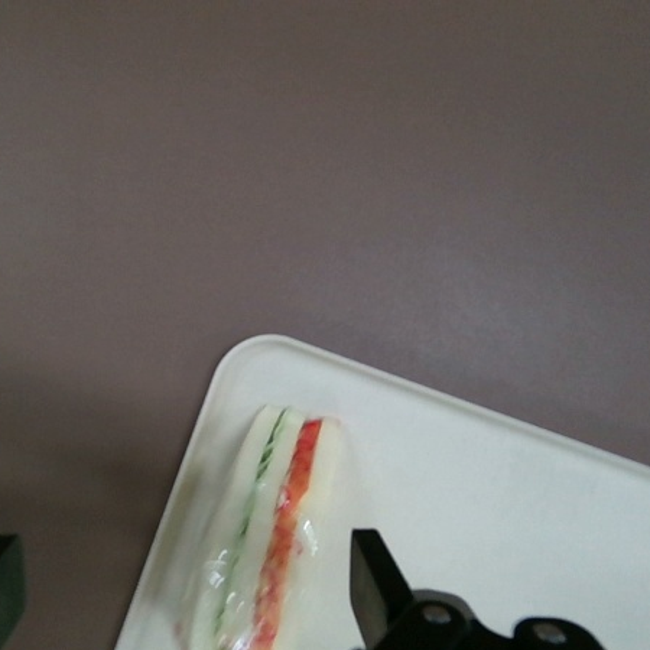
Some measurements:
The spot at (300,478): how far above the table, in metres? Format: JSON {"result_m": 0.018}
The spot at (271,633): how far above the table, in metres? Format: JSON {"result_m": 0.023}
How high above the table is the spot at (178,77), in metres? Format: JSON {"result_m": 0.000}
